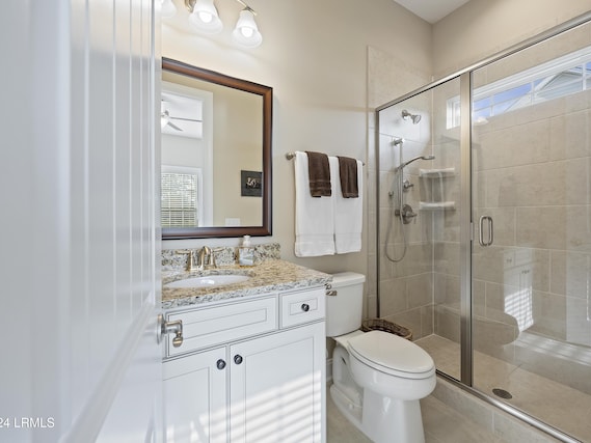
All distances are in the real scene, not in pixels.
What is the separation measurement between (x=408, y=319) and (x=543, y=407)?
35.0 inches

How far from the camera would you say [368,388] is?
133 cm

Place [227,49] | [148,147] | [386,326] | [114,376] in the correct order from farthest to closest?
[386,326] > [227,49] > [148,147] > [114,376]

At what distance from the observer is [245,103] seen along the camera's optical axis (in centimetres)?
160

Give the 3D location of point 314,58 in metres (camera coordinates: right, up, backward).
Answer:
(0.13, 1.12, -1.84)

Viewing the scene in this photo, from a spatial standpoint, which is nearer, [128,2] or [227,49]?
[128,2]

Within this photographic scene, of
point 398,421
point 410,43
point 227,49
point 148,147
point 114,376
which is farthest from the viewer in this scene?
point 410,43

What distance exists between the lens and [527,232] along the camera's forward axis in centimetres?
171

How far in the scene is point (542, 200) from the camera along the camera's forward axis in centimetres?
164

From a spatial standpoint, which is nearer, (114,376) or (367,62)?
(114,376)

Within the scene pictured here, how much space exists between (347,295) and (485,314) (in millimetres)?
956

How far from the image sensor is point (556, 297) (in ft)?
5.31

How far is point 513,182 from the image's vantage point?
5.63ft

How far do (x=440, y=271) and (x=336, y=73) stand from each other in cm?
169

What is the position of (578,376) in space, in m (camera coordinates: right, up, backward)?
(1.67, -0.91, -1.53)

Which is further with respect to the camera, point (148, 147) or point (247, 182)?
point (247, 182)

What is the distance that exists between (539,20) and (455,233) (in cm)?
160

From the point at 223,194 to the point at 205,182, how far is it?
0.12 m

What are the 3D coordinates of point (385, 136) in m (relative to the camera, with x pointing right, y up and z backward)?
(0.72, 0.68, -2.12)

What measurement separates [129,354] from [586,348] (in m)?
2.31

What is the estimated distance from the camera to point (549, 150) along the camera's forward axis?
1598 millimetres

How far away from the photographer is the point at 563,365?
158 cm

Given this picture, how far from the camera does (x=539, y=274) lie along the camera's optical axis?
5.50 feet
